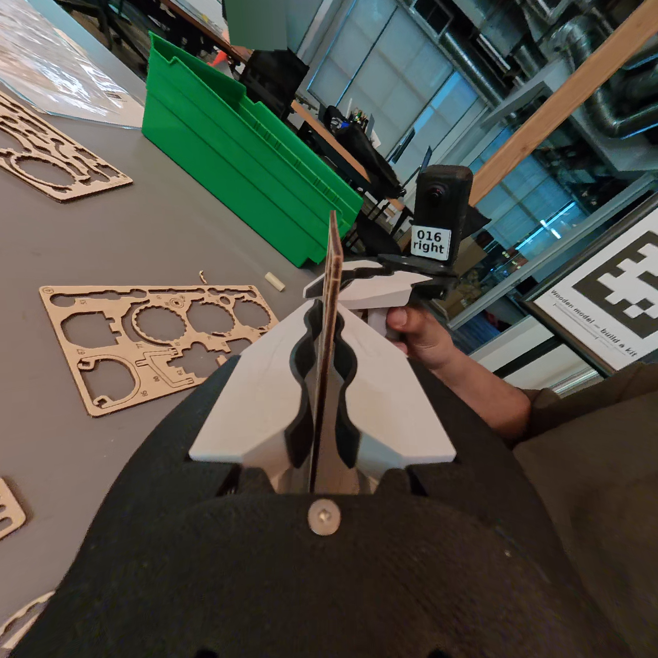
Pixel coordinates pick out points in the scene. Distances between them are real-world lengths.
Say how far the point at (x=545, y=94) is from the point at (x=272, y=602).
Approximately 187.0 in.

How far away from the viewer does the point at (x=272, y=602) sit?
It's 1.6 in away.

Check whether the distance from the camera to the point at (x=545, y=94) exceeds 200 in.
No

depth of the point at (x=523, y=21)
Depth: 133.7 in.

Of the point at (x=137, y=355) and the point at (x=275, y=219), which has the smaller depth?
The closer one is the point at (x=137, y=355).

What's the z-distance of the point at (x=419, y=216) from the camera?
Somewhere near 10.3 in.

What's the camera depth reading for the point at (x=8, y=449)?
That's 4.6 in.

